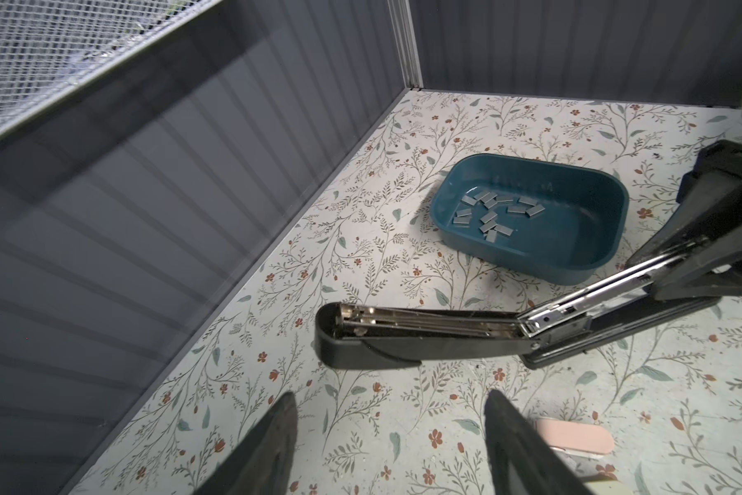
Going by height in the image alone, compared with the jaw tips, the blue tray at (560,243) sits higher.
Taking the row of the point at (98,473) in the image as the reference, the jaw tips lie above it.
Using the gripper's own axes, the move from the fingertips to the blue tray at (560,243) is 26 cm right, 9 cm down and 31 cm forward.
